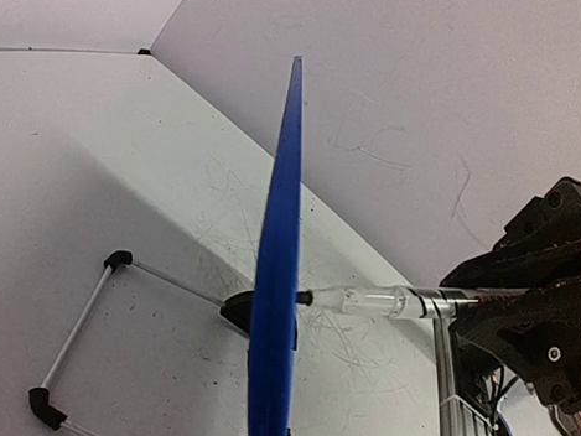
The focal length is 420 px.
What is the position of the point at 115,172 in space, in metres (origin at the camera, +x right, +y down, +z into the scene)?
(-0.177, -0.048, 0.403)

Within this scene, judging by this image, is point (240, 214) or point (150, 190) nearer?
point (150, 190)

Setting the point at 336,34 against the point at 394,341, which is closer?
the point at 394,341

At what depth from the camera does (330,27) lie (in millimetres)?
704

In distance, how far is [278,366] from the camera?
0.06 metres

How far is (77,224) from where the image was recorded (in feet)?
1.02

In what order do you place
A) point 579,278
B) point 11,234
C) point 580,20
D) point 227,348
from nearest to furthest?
point 579,278
point 11,234
point 227,348
point 580,20

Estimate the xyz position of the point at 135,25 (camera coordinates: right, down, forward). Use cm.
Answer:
(-28.3, -36.3, 69.5)

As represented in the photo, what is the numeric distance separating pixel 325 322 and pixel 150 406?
249mm

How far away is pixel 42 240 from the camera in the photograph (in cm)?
27.5

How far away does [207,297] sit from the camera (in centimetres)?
35.6

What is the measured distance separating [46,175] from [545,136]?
0.74 meters

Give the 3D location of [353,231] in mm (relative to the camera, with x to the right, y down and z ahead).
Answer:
(113, 23, 747)

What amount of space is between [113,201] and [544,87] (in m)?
0.69

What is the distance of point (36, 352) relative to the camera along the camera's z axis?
21.1 cm

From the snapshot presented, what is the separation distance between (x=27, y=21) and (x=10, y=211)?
14.08 inches

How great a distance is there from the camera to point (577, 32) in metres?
0.58

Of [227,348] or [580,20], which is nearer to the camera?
[227,348]

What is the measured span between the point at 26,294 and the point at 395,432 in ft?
1.18

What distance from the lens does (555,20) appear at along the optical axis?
0.58 m

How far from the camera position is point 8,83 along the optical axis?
381mm

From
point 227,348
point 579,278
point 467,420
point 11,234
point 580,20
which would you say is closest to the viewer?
point 579,278

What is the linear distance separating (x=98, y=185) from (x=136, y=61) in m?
0.41
